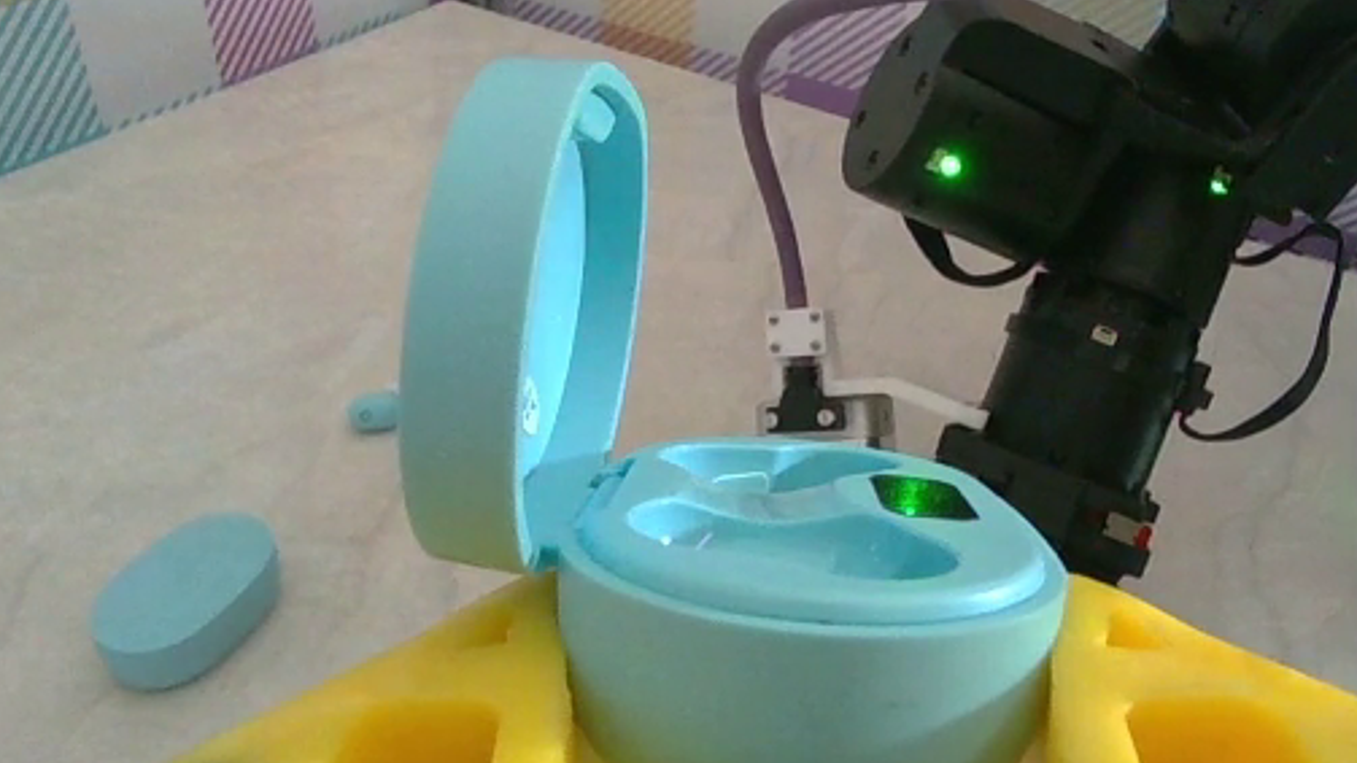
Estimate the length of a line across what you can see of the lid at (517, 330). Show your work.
Physical span ≈ 3.8 cm
Edges: (479, 564), (563, 59)
Span in the image = √((563 − 479)² + (564 − 59)²) = 512 px
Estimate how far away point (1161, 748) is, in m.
0.071
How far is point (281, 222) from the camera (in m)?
0.565
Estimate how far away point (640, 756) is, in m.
0.072
